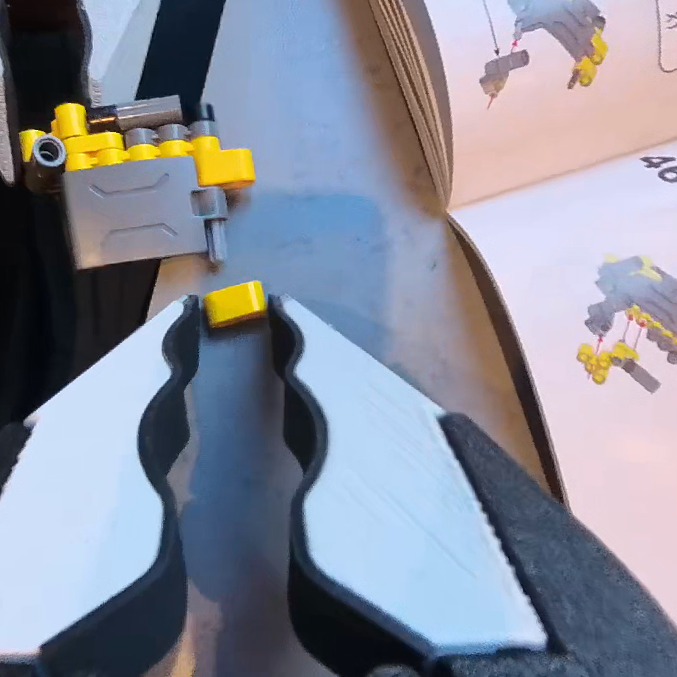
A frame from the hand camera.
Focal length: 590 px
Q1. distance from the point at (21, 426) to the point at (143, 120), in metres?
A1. Around 0.089 metres.

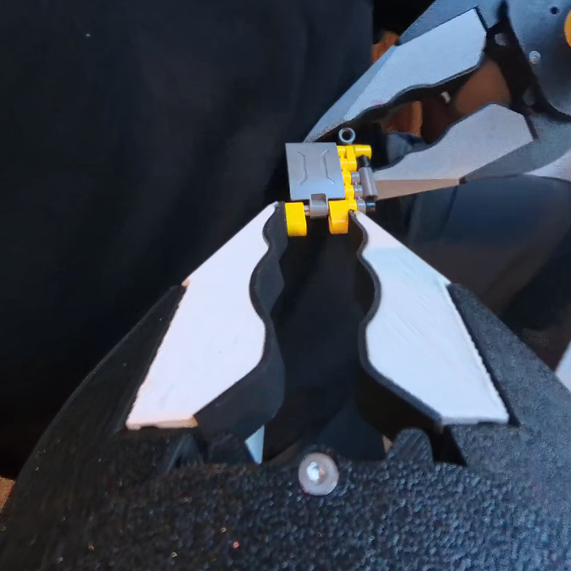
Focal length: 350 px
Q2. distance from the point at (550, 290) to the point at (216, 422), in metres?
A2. Around 0.367 metres.

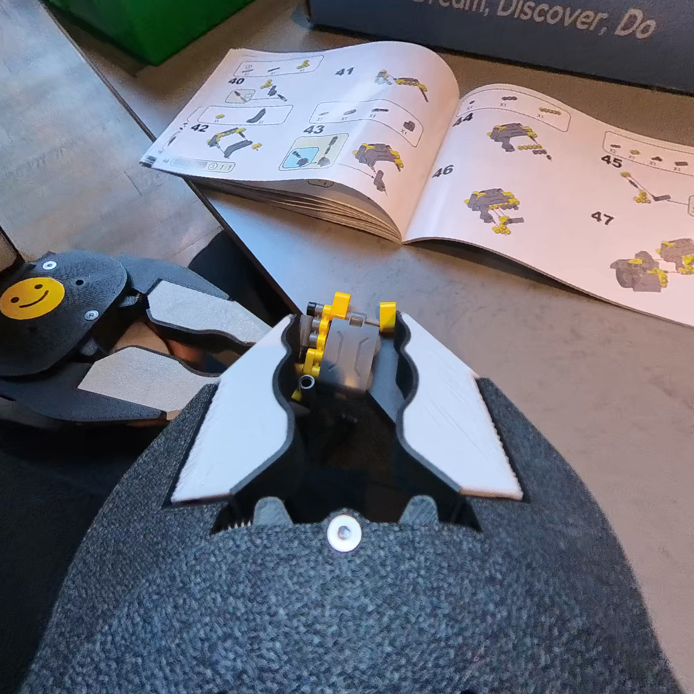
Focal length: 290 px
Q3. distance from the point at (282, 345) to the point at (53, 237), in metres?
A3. Around 1.441 metres.

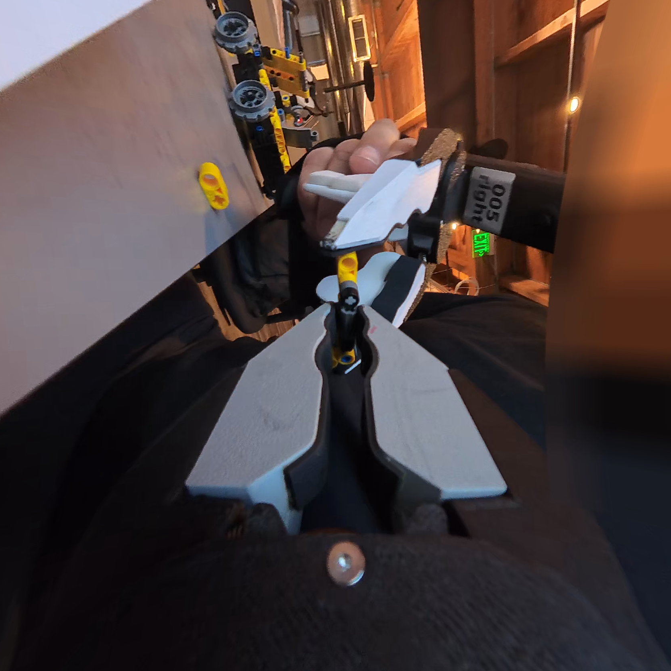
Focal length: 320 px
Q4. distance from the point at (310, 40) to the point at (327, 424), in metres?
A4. Around 6.765 metres.

